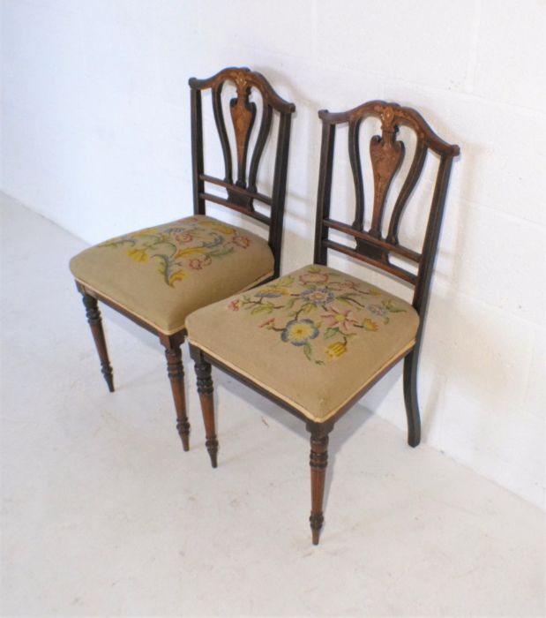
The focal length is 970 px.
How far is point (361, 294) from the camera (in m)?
2.40
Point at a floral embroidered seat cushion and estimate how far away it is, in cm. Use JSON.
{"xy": [308, 335], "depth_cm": 223.5}
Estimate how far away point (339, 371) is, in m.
2.17
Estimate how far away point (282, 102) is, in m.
2.52
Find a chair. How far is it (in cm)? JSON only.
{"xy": [332, 305], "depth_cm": 233.2}
